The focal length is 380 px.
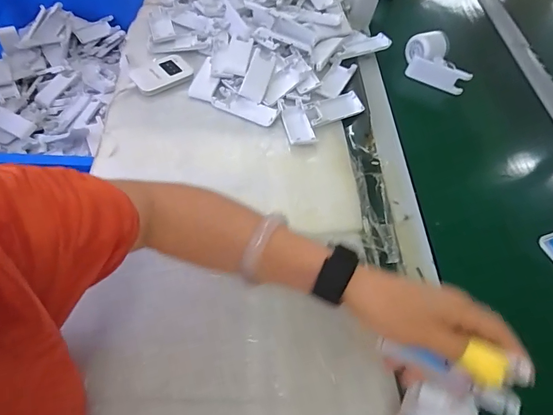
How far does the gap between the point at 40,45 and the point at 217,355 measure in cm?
78.8

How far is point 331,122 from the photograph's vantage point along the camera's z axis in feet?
1.97

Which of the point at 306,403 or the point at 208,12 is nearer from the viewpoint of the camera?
the point at 306,403

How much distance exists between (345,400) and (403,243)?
21.4cm

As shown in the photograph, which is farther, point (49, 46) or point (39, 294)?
point (49, 46)

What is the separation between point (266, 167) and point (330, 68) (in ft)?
0.86

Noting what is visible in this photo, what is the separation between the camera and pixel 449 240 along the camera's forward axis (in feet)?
2.80

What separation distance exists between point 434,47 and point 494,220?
1.203ft

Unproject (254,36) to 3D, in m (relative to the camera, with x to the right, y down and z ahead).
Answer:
(-0.038, -0.292, 0.649)

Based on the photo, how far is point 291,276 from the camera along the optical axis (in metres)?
0.36

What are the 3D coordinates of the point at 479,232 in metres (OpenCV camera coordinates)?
(0.412, 0.051, 0.829)

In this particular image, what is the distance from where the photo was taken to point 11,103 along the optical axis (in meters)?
0.71

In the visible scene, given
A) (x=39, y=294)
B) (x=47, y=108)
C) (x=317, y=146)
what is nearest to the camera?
(x=39, y=294)

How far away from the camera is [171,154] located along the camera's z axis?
0.52 metres

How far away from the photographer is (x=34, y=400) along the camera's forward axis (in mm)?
216

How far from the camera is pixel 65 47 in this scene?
809 millimetres

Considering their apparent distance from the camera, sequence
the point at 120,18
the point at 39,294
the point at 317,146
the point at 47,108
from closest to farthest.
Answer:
the point at 39,294 → the point at 317,146 → the point at 47,108 → the point at 120,18

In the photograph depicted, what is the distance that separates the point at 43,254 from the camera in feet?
0.67

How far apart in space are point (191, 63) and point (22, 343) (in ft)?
1.76

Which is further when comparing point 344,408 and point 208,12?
point 208,12

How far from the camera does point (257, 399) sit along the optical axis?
37.5 cm

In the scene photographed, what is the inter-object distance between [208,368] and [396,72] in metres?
0.65

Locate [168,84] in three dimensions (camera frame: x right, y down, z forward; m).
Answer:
(-0.171, -0.194, 0.587)
